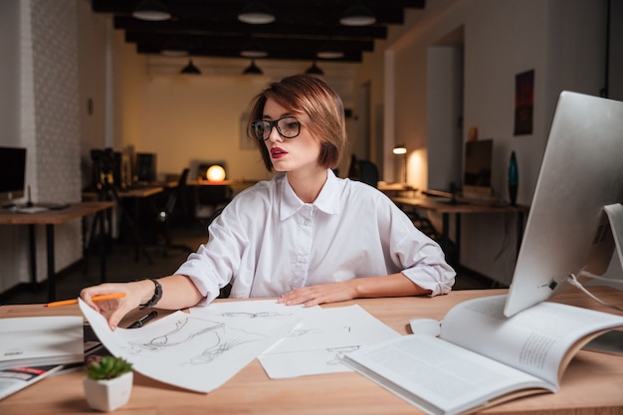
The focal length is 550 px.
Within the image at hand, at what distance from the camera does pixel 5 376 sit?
2.78ft

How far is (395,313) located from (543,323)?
379 millimetres

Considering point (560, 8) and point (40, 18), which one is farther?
point (40, 18)

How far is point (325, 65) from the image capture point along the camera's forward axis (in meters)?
11.2

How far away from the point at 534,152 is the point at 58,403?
401 centimetres

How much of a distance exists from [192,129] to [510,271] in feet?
25.6

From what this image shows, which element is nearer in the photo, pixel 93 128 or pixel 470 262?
pixel 470 262

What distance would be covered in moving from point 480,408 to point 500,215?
4.39 metres

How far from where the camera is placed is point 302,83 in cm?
147

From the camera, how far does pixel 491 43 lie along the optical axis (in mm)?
4922

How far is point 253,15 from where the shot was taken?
6.05 m

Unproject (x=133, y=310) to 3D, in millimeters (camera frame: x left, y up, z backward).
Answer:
(400, -231, -1239)

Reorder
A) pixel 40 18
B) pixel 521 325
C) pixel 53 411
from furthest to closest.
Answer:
pixel 40 18
pixel 521 325
pixel 53 411

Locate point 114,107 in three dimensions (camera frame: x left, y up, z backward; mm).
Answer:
(2882, 1459, -8070)

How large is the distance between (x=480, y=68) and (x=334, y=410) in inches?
196

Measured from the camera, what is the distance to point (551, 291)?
101 cm

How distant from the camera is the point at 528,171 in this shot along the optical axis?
4266 millimetres

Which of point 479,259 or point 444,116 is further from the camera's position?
point 444,116

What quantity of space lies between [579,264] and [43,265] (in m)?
4.89

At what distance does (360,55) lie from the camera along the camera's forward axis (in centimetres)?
1025

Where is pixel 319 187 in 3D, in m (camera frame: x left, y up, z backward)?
(-0.02, 0.06, -1.59)

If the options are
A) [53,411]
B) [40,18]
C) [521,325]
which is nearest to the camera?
[53,411]

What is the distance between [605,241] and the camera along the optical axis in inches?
44.0
